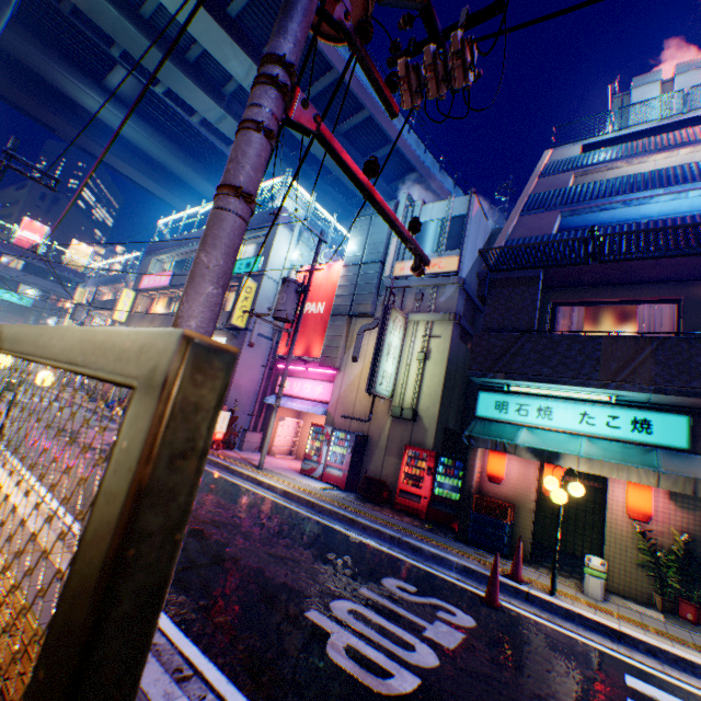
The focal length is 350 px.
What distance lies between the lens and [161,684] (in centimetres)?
271

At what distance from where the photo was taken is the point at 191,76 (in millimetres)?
24812

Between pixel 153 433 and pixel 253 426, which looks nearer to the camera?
pixel 153 433

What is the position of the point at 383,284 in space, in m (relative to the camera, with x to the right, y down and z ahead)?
(1.45, -2.87, 15.20)

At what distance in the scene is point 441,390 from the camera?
41.6ft

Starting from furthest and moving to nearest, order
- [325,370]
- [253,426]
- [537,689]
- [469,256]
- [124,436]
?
1. [253,426]
2. [325,370]
3. [469,256]
4. [537,689]
5. [124,436]

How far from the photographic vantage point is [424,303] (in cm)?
1418

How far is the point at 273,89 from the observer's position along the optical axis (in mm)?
2055

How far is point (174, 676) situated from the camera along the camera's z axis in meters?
3.06

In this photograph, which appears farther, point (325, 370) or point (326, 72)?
point (326, 72)

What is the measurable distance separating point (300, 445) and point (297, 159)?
2589 cm

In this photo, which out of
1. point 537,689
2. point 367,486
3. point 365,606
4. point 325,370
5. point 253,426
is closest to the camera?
point 537,689

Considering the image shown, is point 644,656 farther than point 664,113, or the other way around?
point 664,113

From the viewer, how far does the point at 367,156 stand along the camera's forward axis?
98.6ft

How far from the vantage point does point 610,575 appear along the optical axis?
7918 millimetres

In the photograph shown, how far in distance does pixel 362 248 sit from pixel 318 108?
55.7 feet

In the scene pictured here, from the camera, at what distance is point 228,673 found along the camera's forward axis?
3.26 meters

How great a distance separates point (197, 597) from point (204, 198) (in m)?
48.6

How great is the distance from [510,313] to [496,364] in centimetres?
145

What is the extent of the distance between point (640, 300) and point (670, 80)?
1413 cm

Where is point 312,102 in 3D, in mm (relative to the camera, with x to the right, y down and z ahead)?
(-2810, -18447, 26062)

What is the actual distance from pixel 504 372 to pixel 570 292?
3235 mm

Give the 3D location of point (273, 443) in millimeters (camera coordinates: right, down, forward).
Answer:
(-3976, 4766, 18047)
